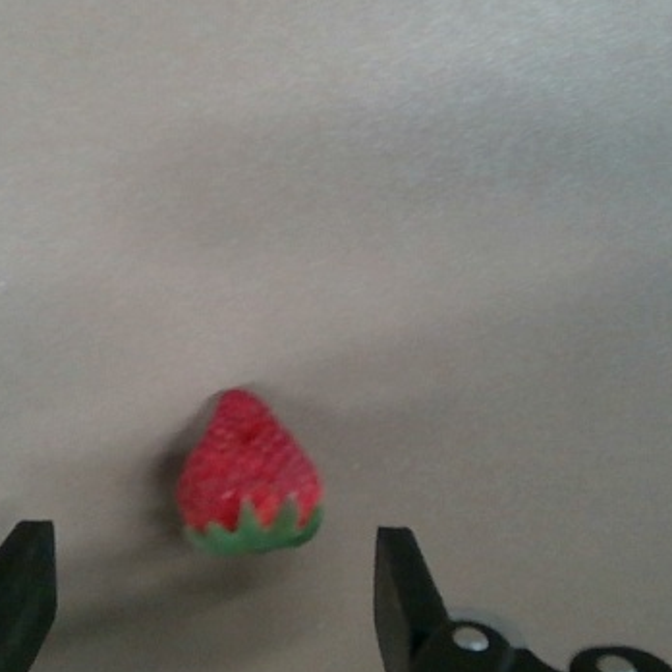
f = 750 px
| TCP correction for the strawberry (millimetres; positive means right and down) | [+8, -24] |
